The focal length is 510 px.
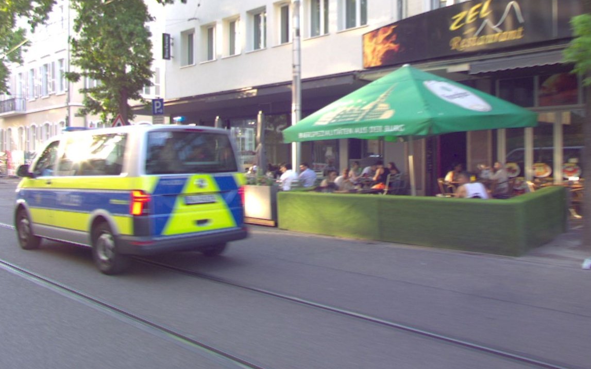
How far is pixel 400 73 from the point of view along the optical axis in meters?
10.6

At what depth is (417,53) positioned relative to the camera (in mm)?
12262

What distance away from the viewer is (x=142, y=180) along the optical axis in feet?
20.5

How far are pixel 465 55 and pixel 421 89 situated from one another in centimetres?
295

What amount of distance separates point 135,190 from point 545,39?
28.0 feet

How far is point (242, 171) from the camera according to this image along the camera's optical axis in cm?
681

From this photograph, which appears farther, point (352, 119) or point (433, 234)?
point (352, 119)

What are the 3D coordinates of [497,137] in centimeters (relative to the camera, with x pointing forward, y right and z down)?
(1338, 541, -121)

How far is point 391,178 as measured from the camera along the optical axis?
14.7m

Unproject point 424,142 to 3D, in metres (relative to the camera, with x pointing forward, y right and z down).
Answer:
(15.01, 3.84, -1.22)

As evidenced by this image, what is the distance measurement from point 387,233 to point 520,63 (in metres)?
4.55

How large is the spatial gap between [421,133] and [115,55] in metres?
11.6

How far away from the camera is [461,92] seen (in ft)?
33.2

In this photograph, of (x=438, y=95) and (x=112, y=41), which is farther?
(x=112, y=41)

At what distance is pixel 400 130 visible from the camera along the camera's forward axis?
28.7 feet

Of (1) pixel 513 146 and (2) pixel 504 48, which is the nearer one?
(2) pixel 504 48

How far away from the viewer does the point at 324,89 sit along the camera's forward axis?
51.5 feet

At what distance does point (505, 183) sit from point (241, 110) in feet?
38.5

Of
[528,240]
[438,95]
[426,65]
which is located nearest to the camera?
[528,240]

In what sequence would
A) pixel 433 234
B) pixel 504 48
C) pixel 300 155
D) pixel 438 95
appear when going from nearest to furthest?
pixel 433 234 → pixel 438 95 → pixel 504 48 → pixel 300 155

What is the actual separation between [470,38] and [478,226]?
16.6 ft

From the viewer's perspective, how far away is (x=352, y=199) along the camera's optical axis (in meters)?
9.98

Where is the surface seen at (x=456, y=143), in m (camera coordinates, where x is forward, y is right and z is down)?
(17.06, 5.46, -1.35)
